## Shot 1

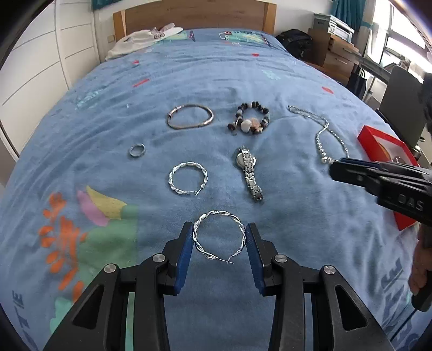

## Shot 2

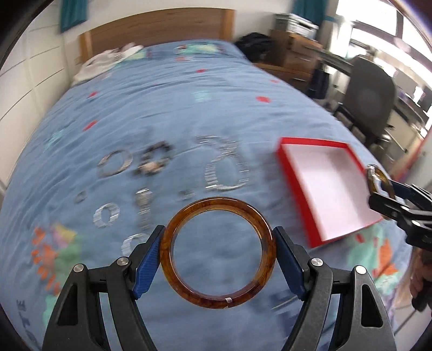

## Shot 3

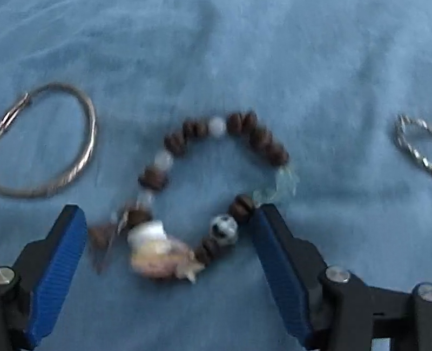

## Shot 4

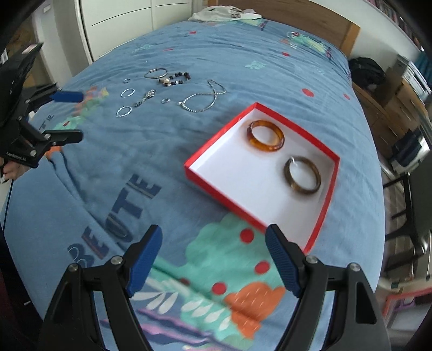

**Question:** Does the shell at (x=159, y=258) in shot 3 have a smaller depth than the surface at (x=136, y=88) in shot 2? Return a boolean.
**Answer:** True

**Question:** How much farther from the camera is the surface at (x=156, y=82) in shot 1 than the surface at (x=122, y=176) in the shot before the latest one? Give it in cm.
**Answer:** 17.5 cm

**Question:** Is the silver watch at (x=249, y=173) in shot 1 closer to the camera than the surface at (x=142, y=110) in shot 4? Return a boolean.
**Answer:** True

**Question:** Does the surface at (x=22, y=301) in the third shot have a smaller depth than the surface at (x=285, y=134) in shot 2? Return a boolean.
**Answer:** True

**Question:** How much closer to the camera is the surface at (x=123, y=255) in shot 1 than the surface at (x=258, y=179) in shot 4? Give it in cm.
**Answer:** 14.1 cm

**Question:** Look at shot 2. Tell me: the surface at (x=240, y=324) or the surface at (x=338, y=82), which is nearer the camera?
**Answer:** The surface at (x=240, y=324)

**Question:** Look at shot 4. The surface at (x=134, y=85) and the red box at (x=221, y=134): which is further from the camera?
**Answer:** The surface at (x=134, y=85)

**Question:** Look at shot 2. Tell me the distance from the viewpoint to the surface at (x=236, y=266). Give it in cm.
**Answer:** 18.6 cm

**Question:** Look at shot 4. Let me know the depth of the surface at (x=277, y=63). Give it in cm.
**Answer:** 49.5 cm

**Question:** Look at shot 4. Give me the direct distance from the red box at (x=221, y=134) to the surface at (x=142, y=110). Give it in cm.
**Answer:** 19.7 cm

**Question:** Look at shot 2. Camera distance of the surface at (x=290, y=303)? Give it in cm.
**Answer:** 15.7 cm

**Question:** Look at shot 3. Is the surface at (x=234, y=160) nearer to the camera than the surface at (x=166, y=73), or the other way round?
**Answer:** The surface at (x=234, y=160)

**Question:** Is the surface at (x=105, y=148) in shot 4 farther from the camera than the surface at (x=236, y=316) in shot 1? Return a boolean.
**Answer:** True

